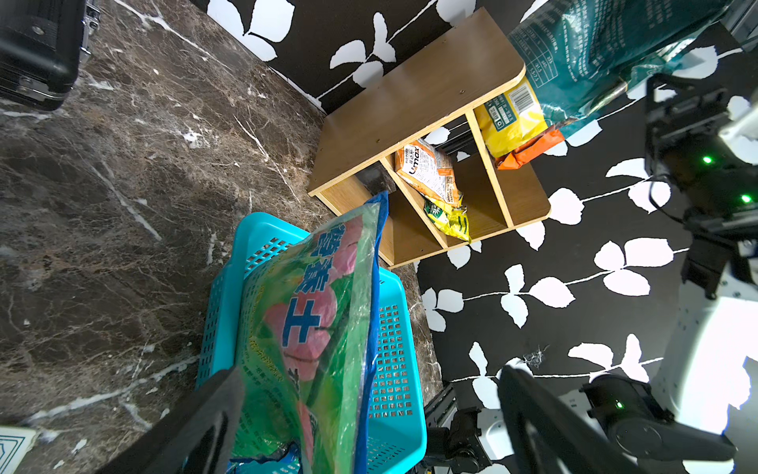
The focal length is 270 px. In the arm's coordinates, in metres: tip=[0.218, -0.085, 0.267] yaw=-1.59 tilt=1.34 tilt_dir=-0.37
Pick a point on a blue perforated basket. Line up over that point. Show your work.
Blue perforated basket: pixel (402, 410)
Where the gripper would land: (99, 423)
Gap right in the image ≈ 0.358 m
Gap up in the image ≈ 0.039 m
Image right, in the arm's axes = (cos(yaw), sin(yaw)) = (cos(-1.59), sin(-1.59)) = (-0.019, -1.000)
Image up, in the arm's axes = (-sin(yaw), cos(yaw)) = (1.000, -0.019)
Move = gap right × image right + gap up × image up = 0.358 × (-0.019, -1.000) + 0.039 × (1.000, -0.019) = (0.032, -0.359) m
New position = tip + move = (0.218, -0.085) + (0.032, -0.359) = (0.250, -0.444) m
Length of the move = √(0.032² + (-0.359)²) = 0.360 m
Lined up before moving (within 0.02 m)? 0.360 ≥ 0.02, so no
